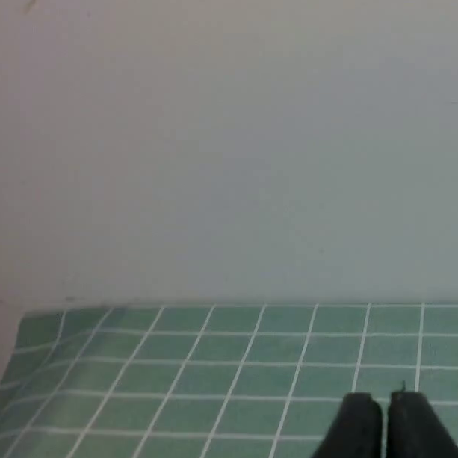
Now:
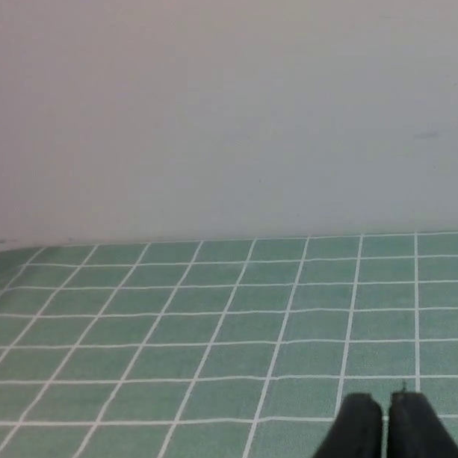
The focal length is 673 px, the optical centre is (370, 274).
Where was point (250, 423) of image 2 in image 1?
out of view
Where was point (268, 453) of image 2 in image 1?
out of view
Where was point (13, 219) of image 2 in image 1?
[84, 279]
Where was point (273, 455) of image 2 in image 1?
out of view
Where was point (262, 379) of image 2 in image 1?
out of view
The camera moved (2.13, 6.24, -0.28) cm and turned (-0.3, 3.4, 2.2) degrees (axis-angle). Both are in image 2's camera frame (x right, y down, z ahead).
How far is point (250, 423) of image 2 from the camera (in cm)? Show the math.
Same point in image 1: out of view, so can't triangulate
Estimated depth ≈ 40.2 cm
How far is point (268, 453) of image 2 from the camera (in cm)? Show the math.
Same point in image 1: out of view, so can't triangulate
Estimated depth ≈ 38.0 cm
